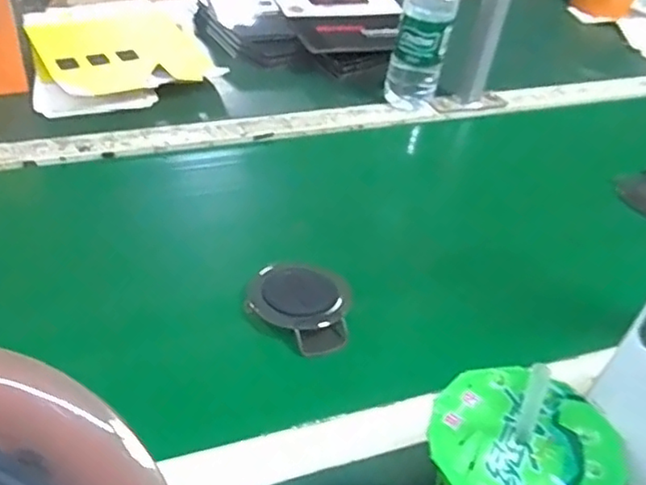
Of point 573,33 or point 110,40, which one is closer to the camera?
point 110,40

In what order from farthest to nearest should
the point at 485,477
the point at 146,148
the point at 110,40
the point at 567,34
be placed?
the point at 567,34
the point at 110,40
the point at 146,148
the point at 485,477

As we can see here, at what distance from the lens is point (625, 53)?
3.413ft

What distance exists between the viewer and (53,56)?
73.1 centimetres

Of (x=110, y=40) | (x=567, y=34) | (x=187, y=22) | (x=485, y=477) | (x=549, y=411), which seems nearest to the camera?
(x=485, y=477)

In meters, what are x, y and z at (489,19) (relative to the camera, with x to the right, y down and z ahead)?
(0.196, -0.265, 0.779)

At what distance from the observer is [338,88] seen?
84.6cm

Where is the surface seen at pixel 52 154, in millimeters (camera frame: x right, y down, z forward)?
(-294, -96, 643)

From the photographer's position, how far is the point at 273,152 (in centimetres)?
74.3

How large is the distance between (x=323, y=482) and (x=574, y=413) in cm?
16.5

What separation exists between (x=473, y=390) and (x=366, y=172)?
1.797 feet

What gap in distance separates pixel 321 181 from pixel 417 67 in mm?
180

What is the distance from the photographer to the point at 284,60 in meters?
0.846

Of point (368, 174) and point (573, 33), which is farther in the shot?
point (573, 33)

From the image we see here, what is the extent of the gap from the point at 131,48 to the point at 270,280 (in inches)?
16.49

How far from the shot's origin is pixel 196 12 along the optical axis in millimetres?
924

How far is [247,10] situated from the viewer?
90.1 cm

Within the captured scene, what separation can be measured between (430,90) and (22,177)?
19.74 inches

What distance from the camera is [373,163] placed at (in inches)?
32.82

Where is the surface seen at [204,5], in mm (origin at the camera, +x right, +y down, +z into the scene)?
(-176, -345, 904)

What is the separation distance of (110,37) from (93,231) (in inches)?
10.85

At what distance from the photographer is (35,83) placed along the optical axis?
2.349 feet

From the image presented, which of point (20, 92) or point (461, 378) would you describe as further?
point (20, 92)
